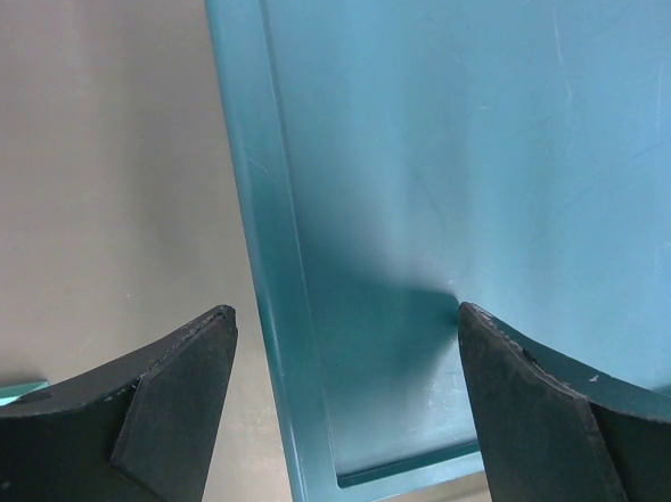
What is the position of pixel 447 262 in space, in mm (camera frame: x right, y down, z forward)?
(36, 4, 145)

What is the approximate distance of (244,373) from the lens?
296 millimetres

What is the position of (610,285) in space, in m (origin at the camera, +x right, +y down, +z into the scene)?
(0.099, 0.012, 0.158)

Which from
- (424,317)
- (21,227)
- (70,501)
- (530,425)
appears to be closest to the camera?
(70,501)

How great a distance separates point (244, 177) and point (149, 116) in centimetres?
17.8

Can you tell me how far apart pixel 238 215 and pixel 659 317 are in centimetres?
22.6

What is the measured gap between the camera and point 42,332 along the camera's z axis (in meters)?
0.270

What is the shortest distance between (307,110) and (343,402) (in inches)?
3.58

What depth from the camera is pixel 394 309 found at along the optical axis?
0.143 metres

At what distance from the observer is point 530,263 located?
0.495 ft

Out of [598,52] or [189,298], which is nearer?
[598,52]

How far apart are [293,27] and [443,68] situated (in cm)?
4.7

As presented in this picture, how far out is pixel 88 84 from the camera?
0.262m

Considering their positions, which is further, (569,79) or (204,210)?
(204,210)

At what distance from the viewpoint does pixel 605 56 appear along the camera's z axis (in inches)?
5.82

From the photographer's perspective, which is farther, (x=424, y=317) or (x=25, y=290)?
(x=25, y=290)

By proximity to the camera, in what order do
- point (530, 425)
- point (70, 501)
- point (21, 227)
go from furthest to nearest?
point (21, 227), point (530, 425), point (70, 501)

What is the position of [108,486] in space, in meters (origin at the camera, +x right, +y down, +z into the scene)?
(-0.037, 0.039, 0.072)

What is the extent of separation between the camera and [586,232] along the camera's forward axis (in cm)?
15.4

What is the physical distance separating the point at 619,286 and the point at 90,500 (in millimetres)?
170

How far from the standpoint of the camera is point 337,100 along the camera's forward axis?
5.19 inches

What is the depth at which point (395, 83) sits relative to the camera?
0.135 meters

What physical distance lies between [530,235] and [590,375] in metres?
0.072
